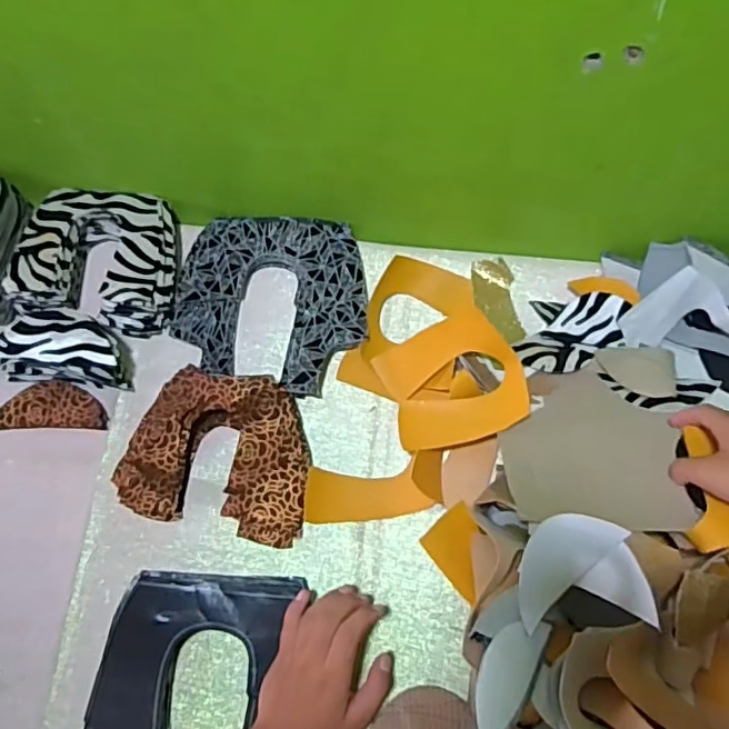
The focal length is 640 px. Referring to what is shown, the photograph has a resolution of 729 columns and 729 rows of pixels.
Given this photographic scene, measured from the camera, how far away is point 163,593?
21.82 inches

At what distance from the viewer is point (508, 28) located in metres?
0.42

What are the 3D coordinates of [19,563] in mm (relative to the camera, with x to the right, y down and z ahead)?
(-332, 192, 618)

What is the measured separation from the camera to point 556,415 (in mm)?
590

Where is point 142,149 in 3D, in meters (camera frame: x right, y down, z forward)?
(-0.213, -0.206, 0.617)

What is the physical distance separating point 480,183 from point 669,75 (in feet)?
0.61

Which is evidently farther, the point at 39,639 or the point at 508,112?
the point at 39,639

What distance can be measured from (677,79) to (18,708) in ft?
2.40

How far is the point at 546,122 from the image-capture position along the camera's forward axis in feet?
1.64

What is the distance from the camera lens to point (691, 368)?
61.3 cm

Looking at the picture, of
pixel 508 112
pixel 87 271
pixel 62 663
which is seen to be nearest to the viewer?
pixel 508 112

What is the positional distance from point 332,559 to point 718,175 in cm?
47.5

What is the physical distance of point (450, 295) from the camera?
665 millimetres

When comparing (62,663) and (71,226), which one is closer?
(62,663)

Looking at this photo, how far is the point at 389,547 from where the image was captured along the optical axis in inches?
23.42

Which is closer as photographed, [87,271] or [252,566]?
[252,566]

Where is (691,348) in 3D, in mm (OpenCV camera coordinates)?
(314, -15, 618)

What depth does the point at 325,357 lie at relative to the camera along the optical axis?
622mm

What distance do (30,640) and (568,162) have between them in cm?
63.9

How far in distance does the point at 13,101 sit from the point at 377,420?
433mm

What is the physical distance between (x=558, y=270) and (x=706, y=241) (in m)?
0.14

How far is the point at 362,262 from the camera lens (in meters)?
0.68

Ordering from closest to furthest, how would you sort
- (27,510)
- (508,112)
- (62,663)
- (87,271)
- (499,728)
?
(499,728)
(508,112)
(62,663)
(27,510)
(87,271)
